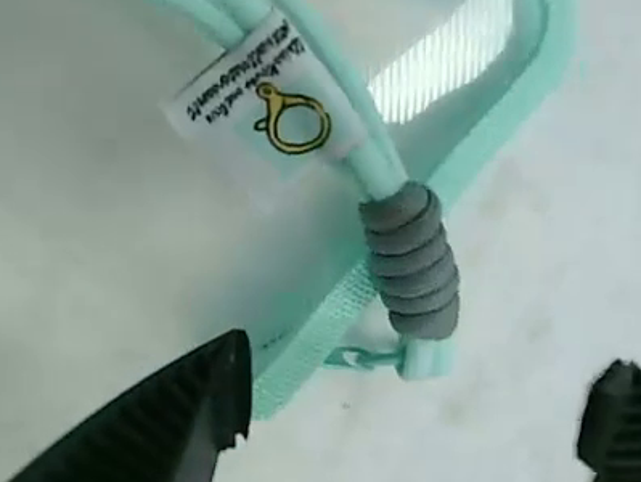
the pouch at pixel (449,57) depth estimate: 197 millimetres
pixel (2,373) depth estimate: 184 millimetres
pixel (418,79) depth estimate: 196 millimetres
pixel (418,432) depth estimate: 213 millimetres
